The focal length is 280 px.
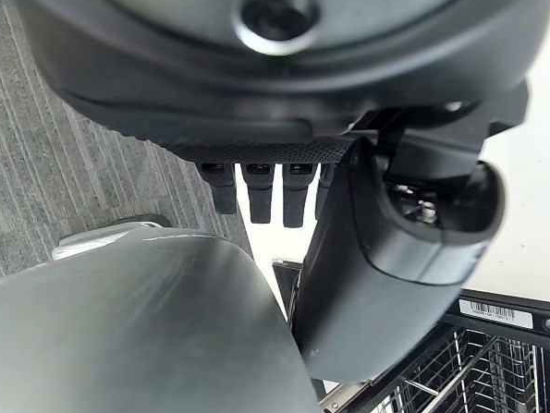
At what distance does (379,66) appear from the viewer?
1.92 inches

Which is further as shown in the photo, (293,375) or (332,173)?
(332,173)

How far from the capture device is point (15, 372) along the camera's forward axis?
6.2cm

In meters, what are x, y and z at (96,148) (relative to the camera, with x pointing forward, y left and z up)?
(0.582, 0.363, 0.118)

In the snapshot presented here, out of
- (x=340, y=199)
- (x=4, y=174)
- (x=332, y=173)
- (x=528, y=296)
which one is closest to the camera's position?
(x=340, y=199)

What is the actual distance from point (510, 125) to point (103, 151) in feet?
2.19

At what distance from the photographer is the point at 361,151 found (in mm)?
65

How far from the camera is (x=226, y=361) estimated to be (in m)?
0.07

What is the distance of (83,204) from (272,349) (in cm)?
62.4

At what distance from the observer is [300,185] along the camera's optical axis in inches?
5.10

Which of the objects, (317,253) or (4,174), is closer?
(317,253)

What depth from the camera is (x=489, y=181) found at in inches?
2.45

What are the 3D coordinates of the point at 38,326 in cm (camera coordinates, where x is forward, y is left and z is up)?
(7.2, 6.0, -3.1)

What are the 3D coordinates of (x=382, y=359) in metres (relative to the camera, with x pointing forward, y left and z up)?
(0.079, -0.031, -0.044)

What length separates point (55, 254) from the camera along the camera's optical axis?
1.785 feet

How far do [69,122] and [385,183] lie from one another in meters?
0.68

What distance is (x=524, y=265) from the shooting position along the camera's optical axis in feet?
0.82

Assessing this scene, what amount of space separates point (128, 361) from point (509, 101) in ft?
0.35

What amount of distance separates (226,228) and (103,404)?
2.164 feet

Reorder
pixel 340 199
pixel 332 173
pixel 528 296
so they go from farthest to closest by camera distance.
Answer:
pixel 528 296
pixel 332 173
pixel 340 199

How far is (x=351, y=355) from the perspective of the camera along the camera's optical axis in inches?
3.11

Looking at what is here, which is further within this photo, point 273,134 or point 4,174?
point 4,174

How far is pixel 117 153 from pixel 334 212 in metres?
0.64
